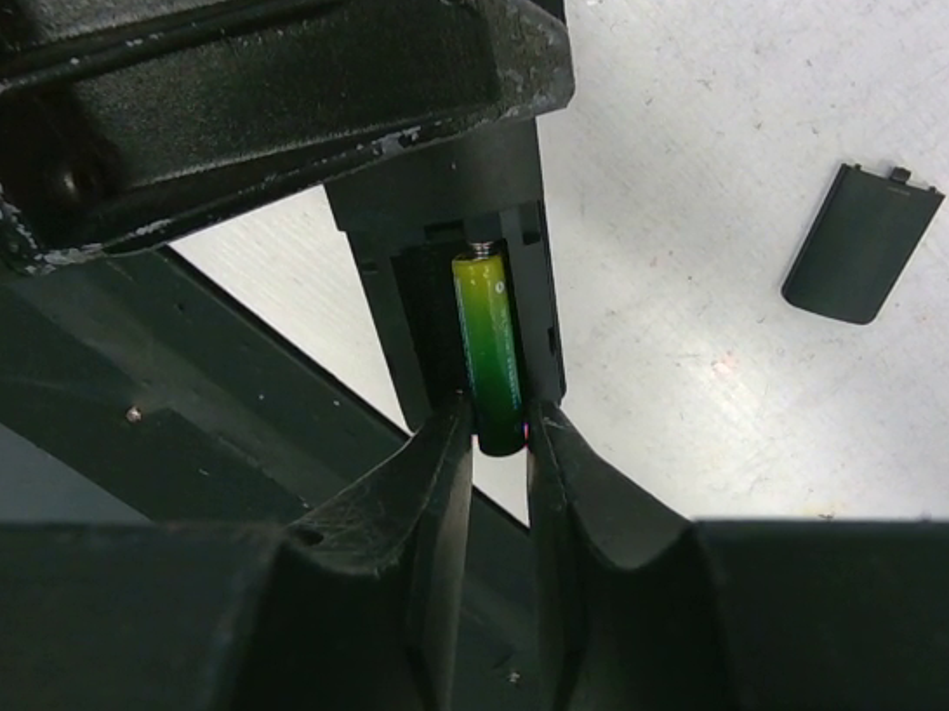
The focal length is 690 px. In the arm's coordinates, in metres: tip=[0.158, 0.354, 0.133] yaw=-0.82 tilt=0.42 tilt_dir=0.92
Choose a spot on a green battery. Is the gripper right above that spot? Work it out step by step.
Green battery: pixel (477, 272)
Spot straight below the gripper: (497, 409)
Gap right in the picture ~ -0.003 m
Gap up in the picture ~ 0.034 m
Picture right, in the arm's axes = (cos(yaw), sin(yaw)) = (cos(-0.82), sin(-0.82)) = (0.682, -0.731)
Picture up, in the arm's axes = (-sin(yaw), cos(yaw)) = (0.731, 0.682)
Move = gap right * picture right + gap up * picture up = -0.003 * (0.682, -0.731) + 0.034 * (0.731, 0.682) = (0.023, 0.025) m
Goal = tip + move = (0.158, 0.354) + (0.023, 0.025) = (0.181, 0.379) m
Length of the move = sqrt(0.023**2 + 0.025**2) = 0.034 m
Lined up (within 0.02 m)? 0.034 >= 0.02, so no
